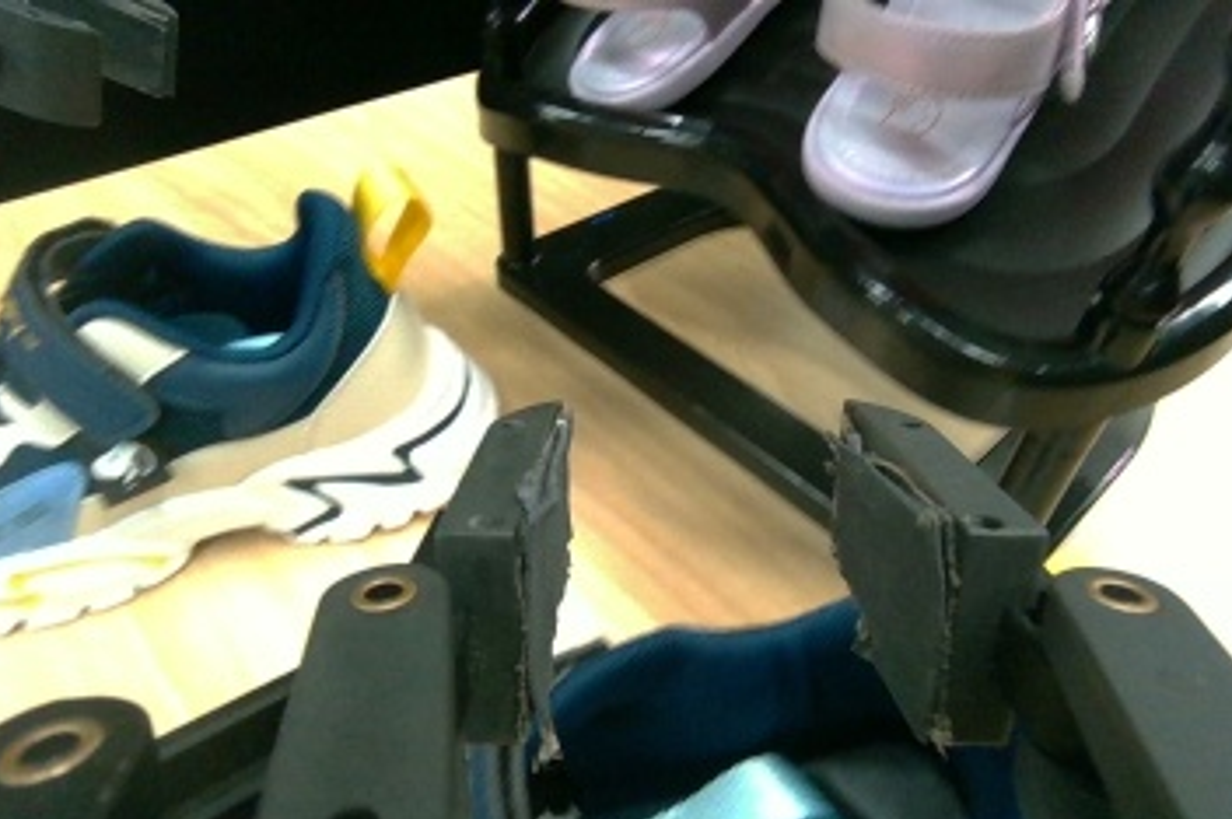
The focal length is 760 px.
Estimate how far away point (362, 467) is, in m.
0.25
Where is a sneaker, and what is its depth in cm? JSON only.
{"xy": [211, 390], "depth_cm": 21.0}
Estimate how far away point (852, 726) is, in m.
0.16
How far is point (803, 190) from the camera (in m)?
0.22
